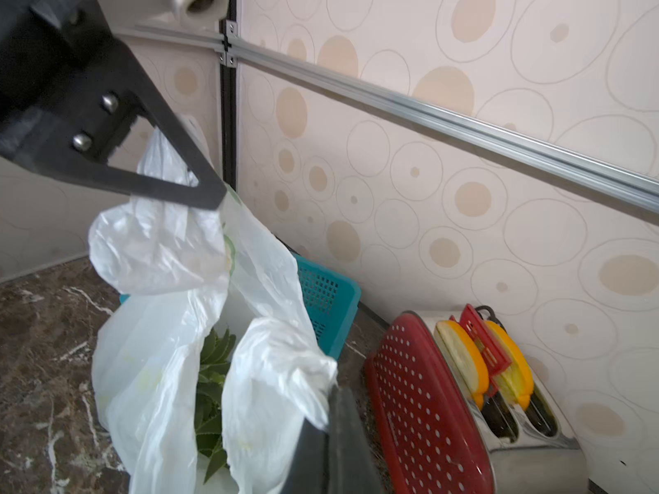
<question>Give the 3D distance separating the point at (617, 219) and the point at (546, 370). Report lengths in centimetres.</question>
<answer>26.9</answer>
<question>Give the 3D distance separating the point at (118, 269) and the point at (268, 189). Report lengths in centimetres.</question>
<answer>70.3</answer>
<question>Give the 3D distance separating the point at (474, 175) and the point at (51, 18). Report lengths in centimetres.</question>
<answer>50.0</answer>
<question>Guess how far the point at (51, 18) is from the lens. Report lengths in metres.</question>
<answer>0.099</answer>
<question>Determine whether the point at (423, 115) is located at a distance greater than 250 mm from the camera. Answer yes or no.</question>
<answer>Yes</answer>
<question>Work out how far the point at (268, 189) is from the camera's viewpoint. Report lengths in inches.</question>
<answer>31.8</answer>
